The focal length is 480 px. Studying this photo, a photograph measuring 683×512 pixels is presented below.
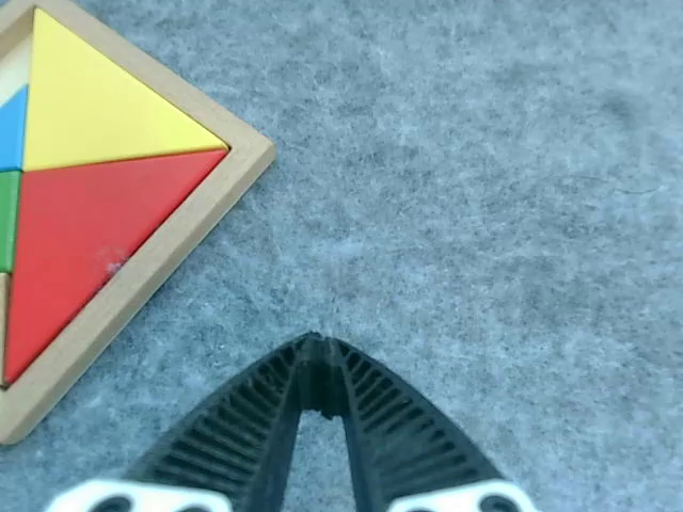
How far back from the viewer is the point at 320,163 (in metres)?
0.169

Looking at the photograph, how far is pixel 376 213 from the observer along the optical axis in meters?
0.163

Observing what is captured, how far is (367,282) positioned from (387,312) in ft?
0.038

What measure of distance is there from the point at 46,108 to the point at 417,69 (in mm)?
132

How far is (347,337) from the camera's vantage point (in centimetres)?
15.1

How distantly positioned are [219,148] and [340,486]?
4.44 inches

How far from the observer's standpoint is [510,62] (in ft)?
0.585

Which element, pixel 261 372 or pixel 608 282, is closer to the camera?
pixel 261 372

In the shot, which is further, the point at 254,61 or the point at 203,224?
the point at 254,61

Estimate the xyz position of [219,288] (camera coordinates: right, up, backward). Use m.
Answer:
(-0.044, -0.010, -0.157)

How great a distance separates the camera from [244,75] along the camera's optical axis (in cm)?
18.0

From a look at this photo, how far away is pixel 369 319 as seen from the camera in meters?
0.153

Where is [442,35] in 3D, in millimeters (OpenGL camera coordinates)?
(33, 84, -183)

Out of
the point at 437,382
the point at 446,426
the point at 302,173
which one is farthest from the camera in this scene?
the point at 302,173

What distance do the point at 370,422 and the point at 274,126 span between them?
0.116 metres

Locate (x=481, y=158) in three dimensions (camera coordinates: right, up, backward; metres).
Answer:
(0.044, 0.034, -0.167)

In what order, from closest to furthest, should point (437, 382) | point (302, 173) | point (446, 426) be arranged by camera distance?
point (446, 426), point (437, 382), point (302, 173)

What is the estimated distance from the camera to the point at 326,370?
11.7 centimetres

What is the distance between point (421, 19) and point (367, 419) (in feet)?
0.505

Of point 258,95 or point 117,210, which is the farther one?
point 258,95

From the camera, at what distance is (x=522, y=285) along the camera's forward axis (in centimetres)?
15.4

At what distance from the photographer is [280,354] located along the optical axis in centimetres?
11.8

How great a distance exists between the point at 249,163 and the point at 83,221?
0.181 ft
